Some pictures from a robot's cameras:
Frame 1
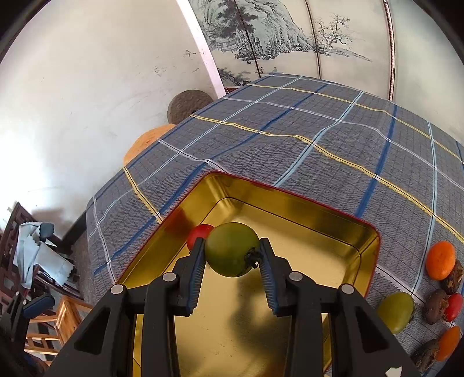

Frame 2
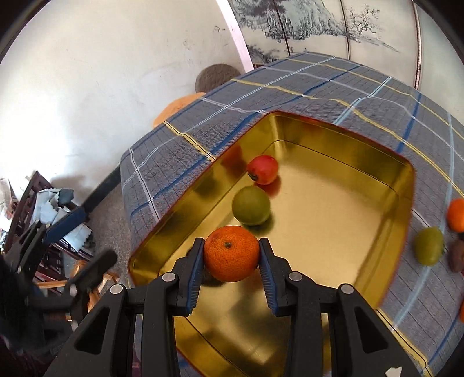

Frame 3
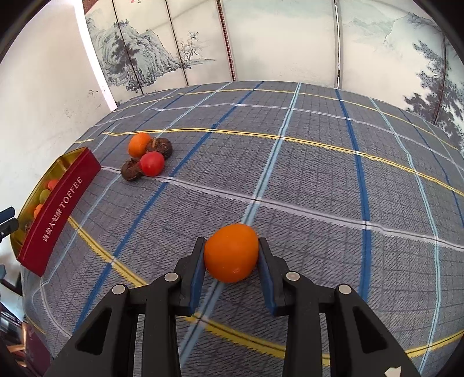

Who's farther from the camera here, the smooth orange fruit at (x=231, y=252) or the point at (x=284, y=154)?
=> Farther: the point at (x=284, y=154)
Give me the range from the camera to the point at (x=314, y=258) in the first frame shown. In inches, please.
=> It's roughly 5.7 in from the lens.
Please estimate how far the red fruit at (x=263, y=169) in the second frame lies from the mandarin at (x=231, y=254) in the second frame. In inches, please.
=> That's roughly 4.0 in.
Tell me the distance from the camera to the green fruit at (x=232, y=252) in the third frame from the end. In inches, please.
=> About 4.0 in.
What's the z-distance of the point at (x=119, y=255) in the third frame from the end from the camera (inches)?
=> Close to 8.3 in.
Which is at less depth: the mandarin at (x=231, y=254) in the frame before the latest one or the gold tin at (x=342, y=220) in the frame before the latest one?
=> the mandarin
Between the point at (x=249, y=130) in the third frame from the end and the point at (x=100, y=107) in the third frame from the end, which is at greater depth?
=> The point at (x=100, y=107) in the third frame from the end is farther.
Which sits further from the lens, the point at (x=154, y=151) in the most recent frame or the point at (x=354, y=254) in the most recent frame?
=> The point at (x=154, y=151) in the most recent frame.
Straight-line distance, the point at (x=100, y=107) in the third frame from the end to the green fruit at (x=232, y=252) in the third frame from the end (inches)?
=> It comes to 60.2 in.
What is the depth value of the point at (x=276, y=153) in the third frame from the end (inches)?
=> Its depth is about 9.4 in.
